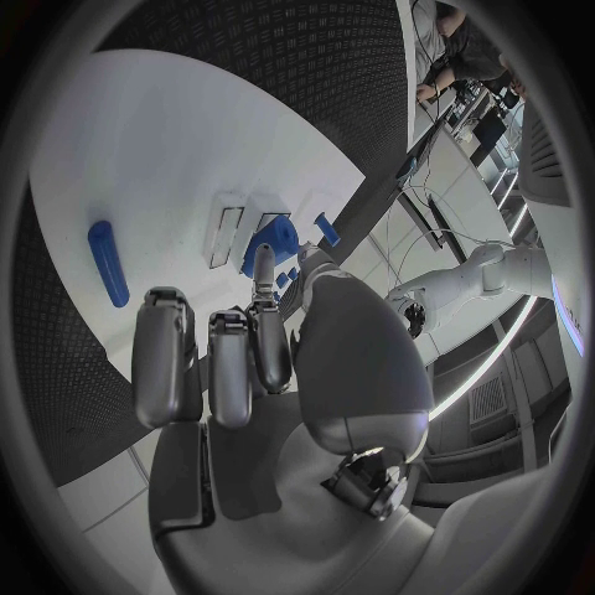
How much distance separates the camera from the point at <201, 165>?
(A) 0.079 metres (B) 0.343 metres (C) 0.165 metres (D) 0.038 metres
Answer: A
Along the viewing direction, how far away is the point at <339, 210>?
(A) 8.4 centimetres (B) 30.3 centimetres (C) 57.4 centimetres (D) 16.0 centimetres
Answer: B
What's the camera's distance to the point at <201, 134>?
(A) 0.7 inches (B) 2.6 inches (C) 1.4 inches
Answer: B
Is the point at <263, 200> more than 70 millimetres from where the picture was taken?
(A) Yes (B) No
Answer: A
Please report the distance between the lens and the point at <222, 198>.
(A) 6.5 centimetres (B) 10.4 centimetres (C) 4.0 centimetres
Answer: B
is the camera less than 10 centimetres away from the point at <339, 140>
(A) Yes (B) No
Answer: B
